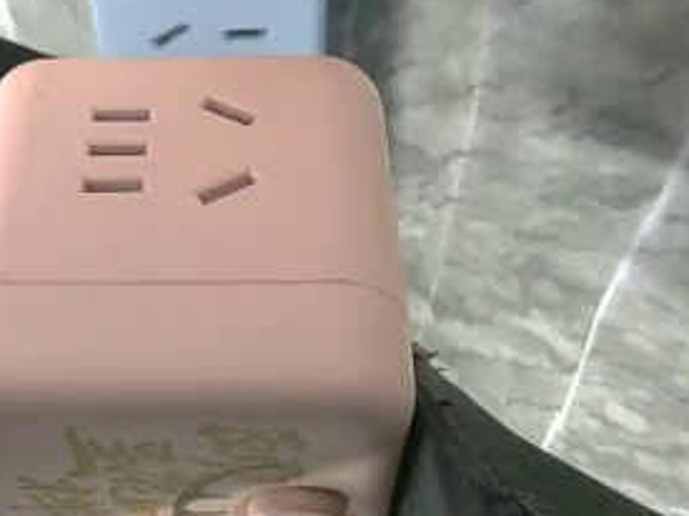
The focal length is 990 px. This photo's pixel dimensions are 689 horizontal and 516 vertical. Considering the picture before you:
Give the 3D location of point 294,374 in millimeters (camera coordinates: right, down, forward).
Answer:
(-6, 13, 107)

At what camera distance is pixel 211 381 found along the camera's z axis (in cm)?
10.6

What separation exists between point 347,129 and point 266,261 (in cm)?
2.5

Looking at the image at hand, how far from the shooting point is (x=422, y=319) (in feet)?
0.833

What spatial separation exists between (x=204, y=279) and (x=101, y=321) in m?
0.013

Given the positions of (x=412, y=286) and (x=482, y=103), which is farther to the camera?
(x=412, y=286)

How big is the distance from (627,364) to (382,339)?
0.353ft

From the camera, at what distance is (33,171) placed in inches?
4.75

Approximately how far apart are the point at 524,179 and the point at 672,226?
0.032 m

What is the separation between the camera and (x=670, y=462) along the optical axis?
0.212 metres

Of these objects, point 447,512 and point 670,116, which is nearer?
point 447,512

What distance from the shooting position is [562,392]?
22.7cm

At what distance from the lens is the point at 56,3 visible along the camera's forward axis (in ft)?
1.057

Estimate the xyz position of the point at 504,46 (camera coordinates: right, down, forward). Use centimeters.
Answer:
(2.8, -3.8, 18.2)

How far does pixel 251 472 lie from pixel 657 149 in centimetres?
9.2

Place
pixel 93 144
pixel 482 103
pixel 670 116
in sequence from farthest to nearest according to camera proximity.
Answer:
pixel 482 103
pixel 670 116
pixel 93 144

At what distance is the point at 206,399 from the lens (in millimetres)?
106

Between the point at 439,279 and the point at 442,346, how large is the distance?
0.024 meters

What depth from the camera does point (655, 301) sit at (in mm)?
189

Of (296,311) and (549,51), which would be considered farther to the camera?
(549,51)

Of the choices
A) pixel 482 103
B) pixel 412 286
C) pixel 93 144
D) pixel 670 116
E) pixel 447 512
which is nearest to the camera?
pixel 447 512

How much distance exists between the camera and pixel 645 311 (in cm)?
19.3

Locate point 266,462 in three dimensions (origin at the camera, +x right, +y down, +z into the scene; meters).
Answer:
(-0.009, 0.024, 0.116)
